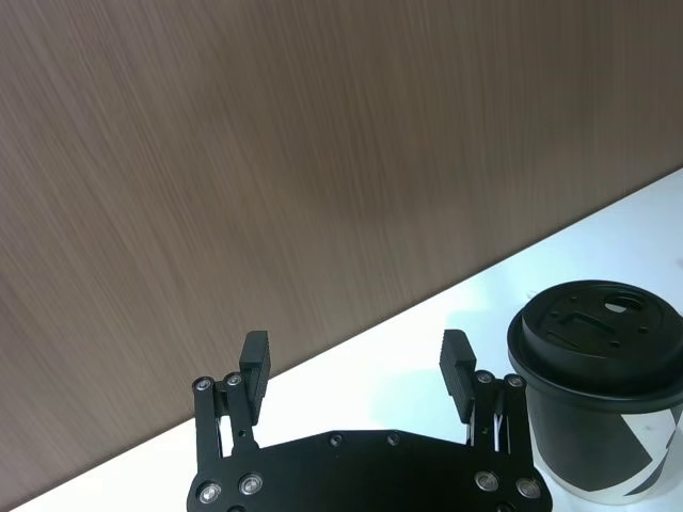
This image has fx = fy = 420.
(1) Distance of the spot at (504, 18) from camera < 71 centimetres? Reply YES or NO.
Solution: YES.
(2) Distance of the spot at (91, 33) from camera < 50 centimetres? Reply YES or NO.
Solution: YES.
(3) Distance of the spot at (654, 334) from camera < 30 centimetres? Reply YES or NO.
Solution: YES.
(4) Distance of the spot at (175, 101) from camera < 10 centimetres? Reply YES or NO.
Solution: NO.
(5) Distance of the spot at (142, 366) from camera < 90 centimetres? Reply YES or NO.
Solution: YES.
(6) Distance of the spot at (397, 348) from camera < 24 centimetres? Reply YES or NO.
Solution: NO.
